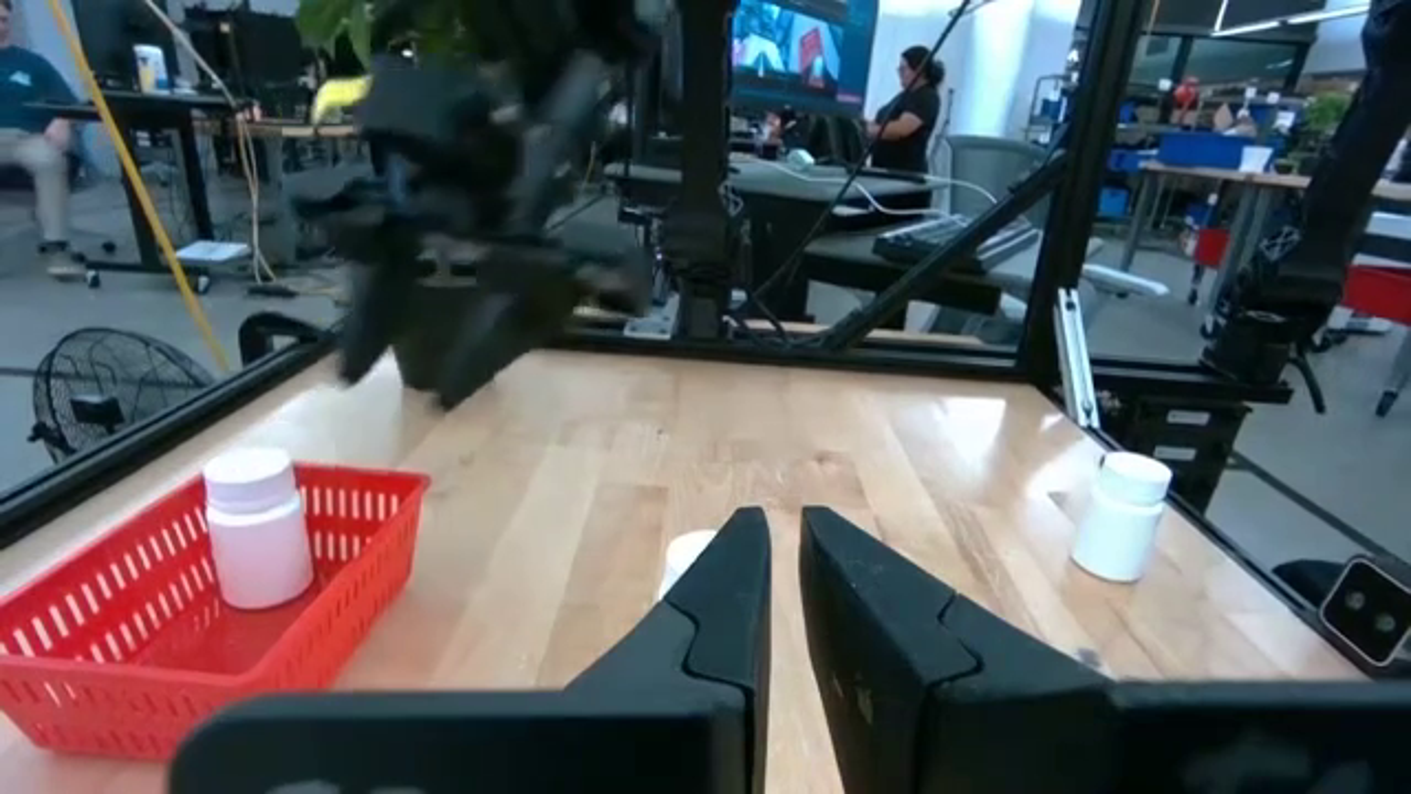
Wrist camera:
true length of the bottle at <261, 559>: 7.9cm
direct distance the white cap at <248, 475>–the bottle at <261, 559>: 4.3cm
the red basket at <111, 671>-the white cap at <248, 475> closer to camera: the red basket
